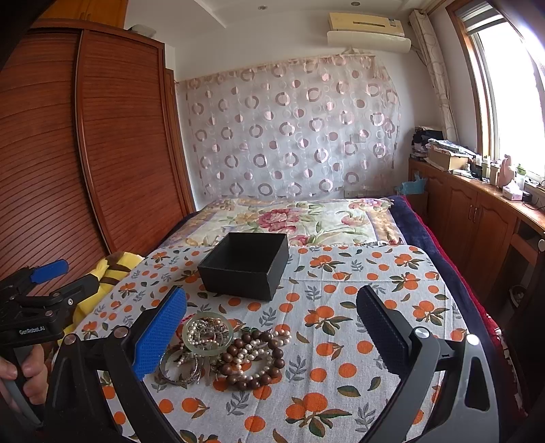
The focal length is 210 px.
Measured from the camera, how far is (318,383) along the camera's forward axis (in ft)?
0.61

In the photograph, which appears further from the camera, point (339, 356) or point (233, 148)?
point (233, 148)

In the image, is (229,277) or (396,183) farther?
(396,183)

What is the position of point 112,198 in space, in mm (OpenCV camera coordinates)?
(-789, -155, 818)

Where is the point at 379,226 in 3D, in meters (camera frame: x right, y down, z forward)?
(0.594, -0.019, 1.043)

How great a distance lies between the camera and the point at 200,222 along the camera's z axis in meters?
1.28

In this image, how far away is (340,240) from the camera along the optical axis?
3.171ft

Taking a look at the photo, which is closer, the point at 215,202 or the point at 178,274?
the point at 178,274

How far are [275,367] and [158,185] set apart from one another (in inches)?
50.71

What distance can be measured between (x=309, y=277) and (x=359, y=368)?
192 mm

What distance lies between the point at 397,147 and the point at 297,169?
112.2cm

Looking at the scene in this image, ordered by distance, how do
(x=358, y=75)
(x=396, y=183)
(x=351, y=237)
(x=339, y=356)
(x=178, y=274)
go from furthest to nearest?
(x=396, y=183), (x=358, y=75), (x=351, y=237), (x=178, y=274), (x=339, y=356)

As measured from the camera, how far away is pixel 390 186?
1955mm

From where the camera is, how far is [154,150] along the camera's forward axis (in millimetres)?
1111

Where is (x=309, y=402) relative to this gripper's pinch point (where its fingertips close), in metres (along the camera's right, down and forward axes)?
(0.040, 0.148, 0.036)

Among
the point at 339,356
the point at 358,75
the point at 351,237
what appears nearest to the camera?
the point at 339,356

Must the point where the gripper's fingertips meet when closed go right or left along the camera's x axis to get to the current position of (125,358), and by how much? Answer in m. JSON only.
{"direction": "left", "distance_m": 0.053}

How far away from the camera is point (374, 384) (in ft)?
0.55

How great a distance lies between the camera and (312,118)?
6.079 ft

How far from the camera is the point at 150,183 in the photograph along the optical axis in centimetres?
110.2

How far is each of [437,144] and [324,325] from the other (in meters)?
1.82

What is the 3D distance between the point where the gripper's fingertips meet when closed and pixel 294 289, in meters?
0.22

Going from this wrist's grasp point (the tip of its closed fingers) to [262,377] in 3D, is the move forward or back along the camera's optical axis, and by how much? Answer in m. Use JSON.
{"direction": "forward", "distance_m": 0.065}

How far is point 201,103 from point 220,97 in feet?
0.77

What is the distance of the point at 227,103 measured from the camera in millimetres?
1912

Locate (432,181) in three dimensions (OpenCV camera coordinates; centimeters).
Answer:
(140.7, -42.8, 140.7)

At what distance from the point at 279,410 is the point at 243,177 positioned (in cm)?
226.3
